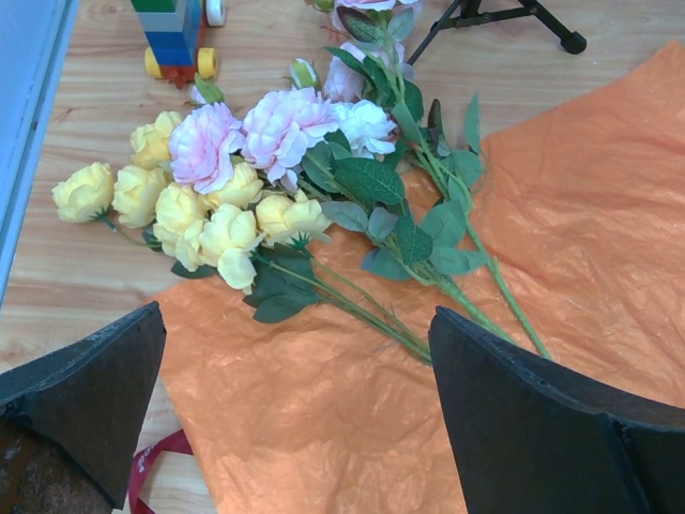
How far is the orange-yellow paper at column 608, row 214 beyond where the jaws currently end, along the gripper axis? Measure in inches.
That'd be 7.3 in.
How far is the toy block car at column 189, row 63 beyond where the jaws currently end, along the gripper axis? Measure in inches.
That'd be 12.3 in.
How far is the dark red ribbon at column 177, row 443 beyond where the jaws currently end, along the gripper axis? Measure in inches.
That'd be 1.0 in.
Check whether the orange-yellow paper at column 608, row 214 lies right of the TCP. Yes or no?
yes
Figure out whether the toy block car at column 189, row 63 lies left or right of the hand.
Going by the photo, left.
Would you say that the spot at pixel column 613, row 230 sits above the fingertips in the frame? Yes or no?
Yes.
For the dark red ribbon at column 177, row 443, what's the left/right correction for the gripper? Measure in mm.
That's 87 mm left.
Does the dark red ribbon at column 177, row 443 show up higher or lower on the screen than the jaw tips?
In the camera image, the dark red ribbon at column 177, row 443 appears lower than the jaw tips.
